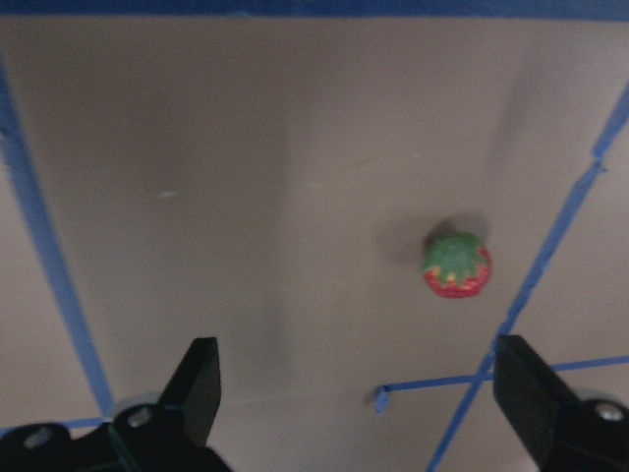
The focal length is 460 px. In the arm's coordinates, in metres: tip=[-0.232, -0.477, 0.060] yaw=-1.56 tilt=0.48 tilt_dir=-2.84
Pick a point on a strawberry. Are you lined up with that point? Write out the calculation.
Strawberry: pixel (457, 263)
Where the gripper would land: (326, 227)
Error right in the picture ≈ 0.064 m
Error up in the picture ≈ -0.026 m
Picture right, in the arm's axes = (cos(yaw), sin(yaw)) = (cos(-1.56), sin(-1.56)) = (0.011, -1.000)
Picture up, in the arm's axes = (-sin(yaw), cos(yaw)) = (1.000, 0.011)
Move = error right × picture right + error up × picture up = 0.064 × (0.011, -1.000) + (-0.026) × (1.000, 0.011) = (-0.025, -0.064) m
New position = tip + move = (-0.232, -0.477) + (-0.025, -0.064) = (-0.257, -0.541) m
Length of the move = √((-0.025)² + (-0.064)²) = 0.069 m
Lined up (within 0.02 m)? 0.069 ≥ 0.02, so no
